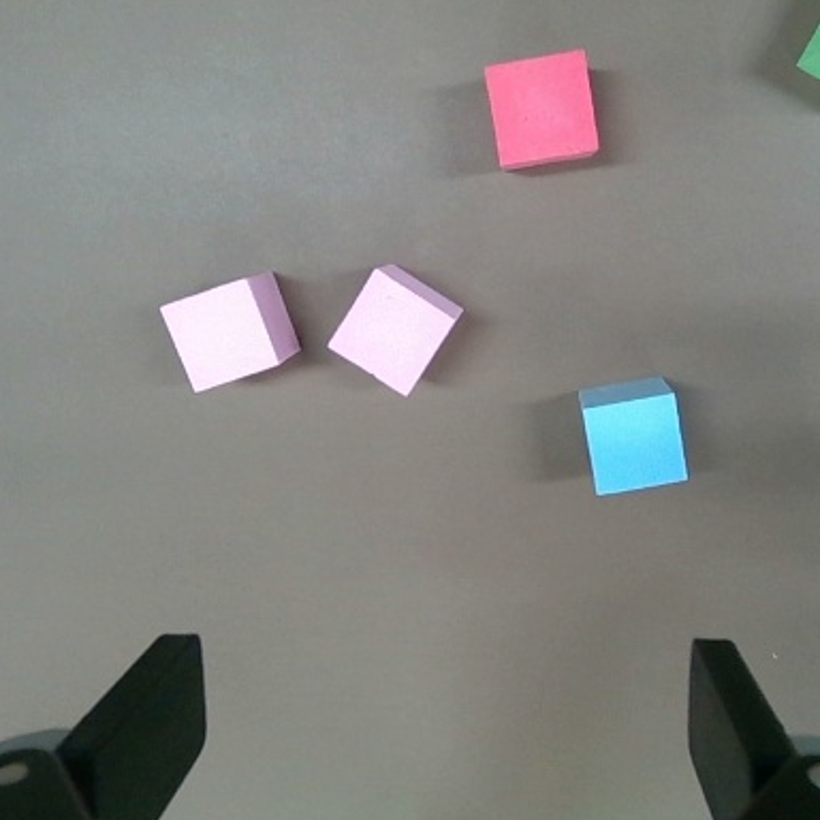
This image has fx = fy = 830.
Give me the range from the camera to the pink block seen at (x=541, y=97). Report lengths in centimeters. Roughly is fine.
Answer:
50 centimeters
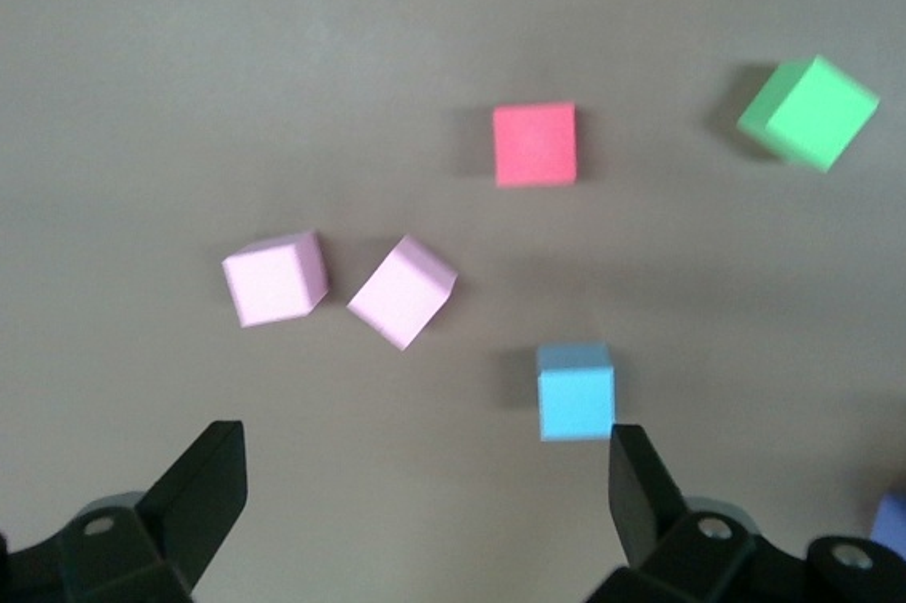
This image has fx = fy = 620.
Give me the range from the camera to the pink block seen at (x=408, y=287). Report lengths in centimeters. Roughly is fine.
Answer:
51 centimeters
